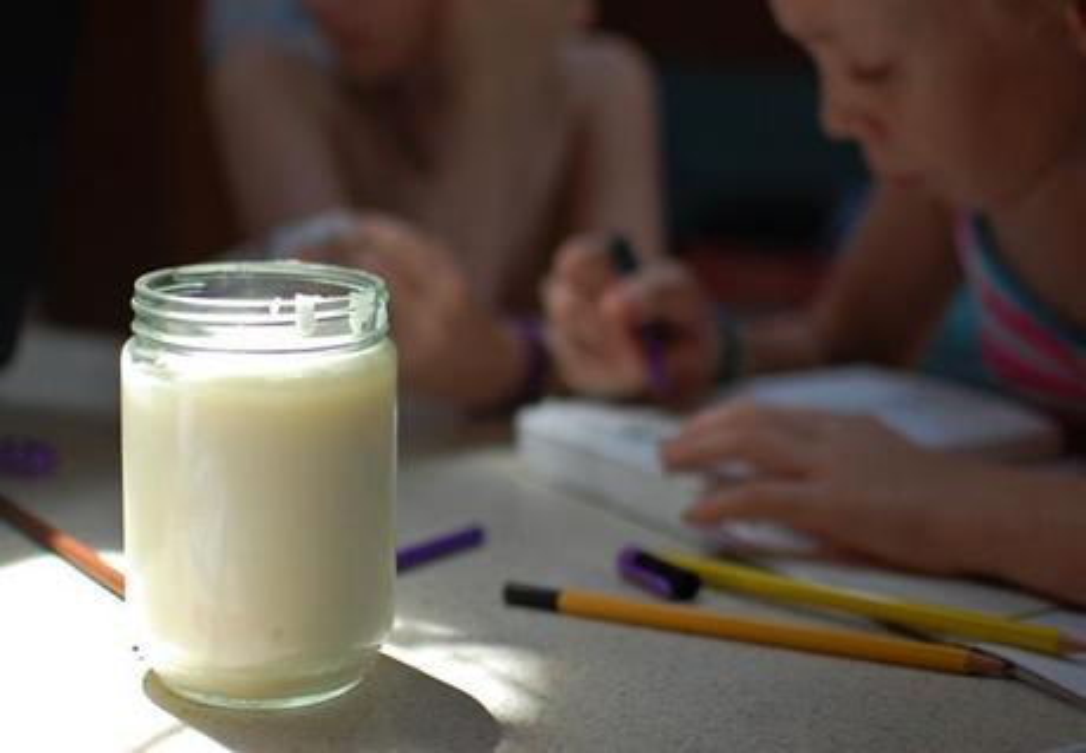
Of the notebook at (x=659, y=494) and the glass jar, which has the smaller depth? glass jar
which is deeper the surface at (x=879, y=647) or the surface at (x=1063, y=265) surface at (x=1063, y=265)
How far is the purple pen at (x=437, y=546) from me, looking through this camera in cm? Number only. 83.2
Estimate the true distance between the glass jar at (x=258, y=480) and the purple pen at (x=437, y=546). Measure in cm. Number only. 15.5
